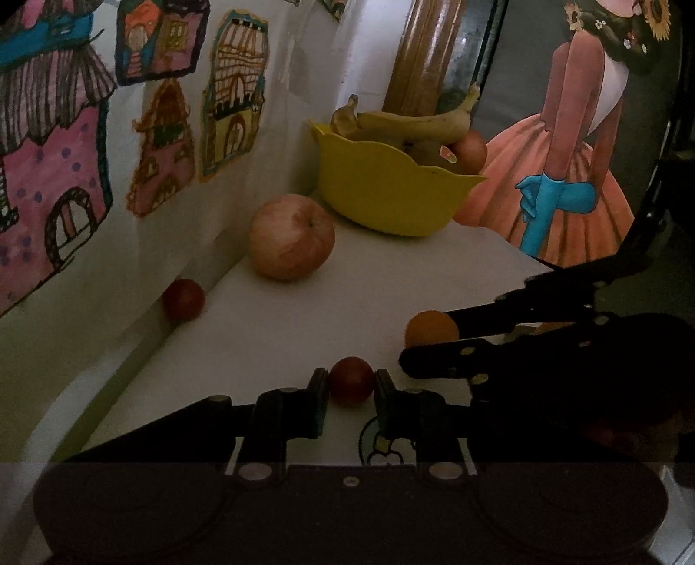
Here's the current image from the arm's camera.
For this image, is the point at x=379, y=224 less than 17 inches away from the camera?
yes
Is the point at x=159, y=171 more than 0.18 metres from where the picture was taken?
no
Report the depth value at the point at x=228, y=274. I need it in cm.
~23.3 centimetres
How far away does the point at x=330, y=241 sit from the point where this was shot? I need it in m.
~0.236 metres
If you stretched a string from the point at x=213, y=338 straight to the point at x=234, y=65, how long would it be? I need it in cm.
~16.2 centimetres
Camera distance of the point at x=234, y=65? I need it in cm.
~14.2 centimetres
